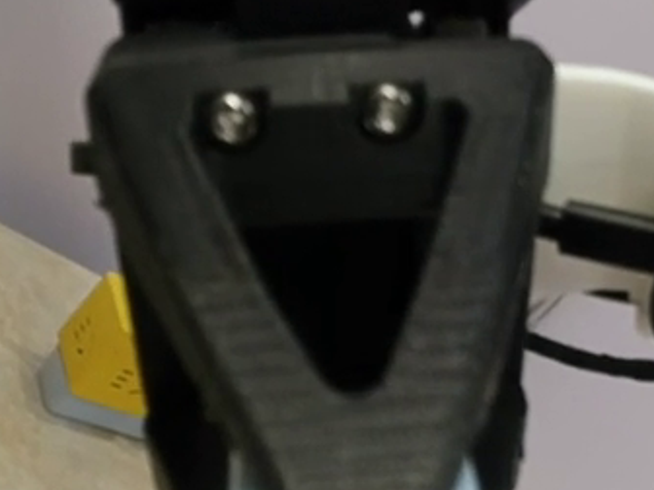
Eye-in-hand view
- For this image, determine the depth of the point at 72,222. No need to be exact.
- approx. 83cm
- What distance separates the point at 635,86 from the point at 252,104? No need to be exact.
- approx. 8cm
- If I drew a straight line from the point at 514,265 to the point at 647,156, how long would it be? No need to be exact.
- approx. 8cm
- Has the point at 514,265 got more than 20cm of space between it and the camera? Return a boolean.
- false
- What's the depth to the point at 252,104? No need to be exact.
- approx. 13cm
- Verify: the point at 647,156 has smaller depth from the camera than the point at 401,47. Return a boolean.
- false
